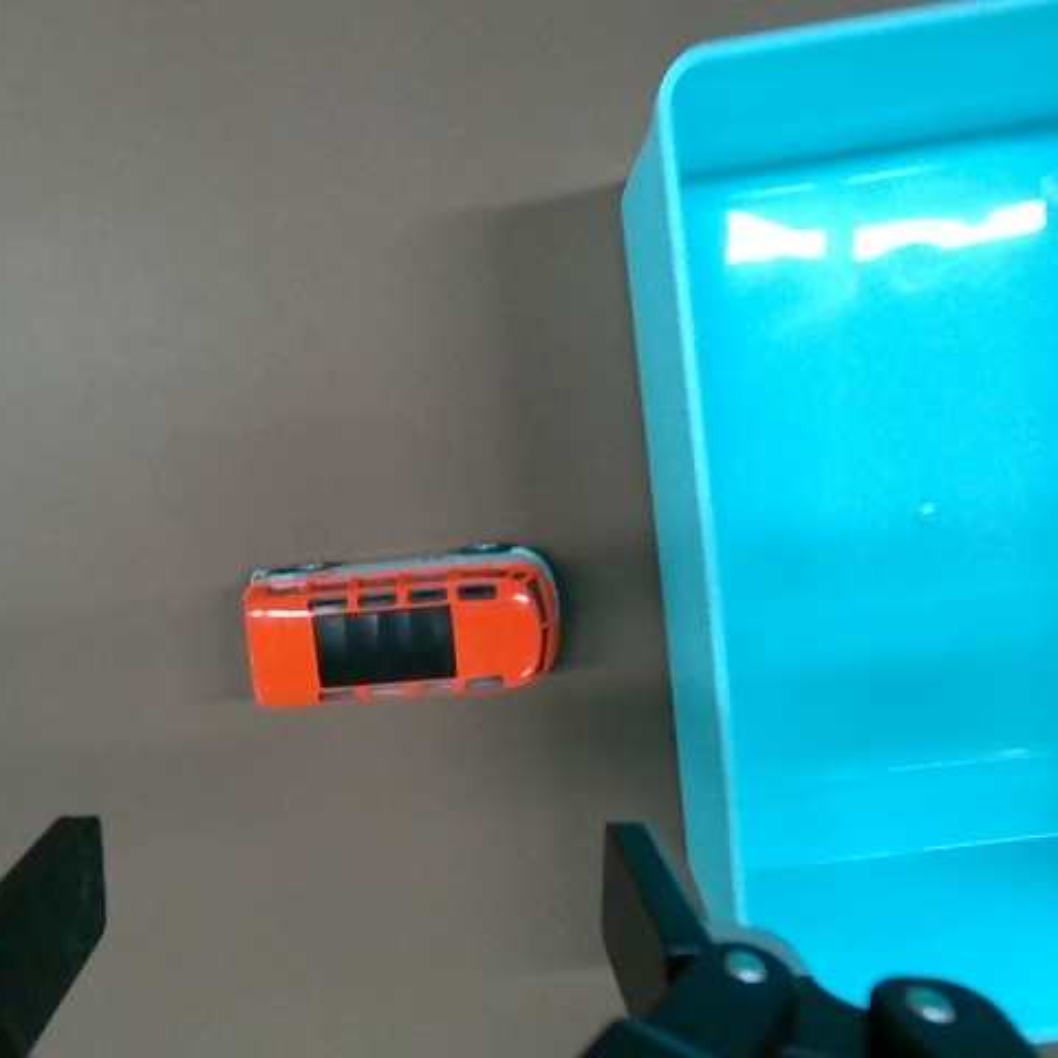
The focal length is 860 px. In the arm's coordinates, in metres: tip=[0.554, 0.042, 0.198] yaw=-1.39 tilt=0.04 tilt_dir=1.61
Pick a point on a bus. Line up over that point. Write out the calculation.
Bus: at (400, 640)
Spot straight below the gripper: (400, 652)
Error right in the image ≈ 0.000 m
Error up in the image ≈ 0.004 m
Image right, in the arm's axes = (cos(yaw), sin(yaw)) = (cos(-1.39), sin(-1.39)) = (0.180, -0.984)
Image up, in the arm's axes = (-sin(yaw), cos(yaw)) = (0.984, 0.180)
Move = error right × image right + error up × image up = 0.000 × (0.180, -0.984) + 0.004 × (0.984, 0.180) = (0.004, 0.001) m
New position = tip + move = (0.554, 0.042) + (0.004, 0.001) = (0.558, 0.043) m
Length of the move = √(0.004² + 0.001²) = 0.004 m
Already lined up (within 0.02 m)? 0.004 < 0.02, so yes
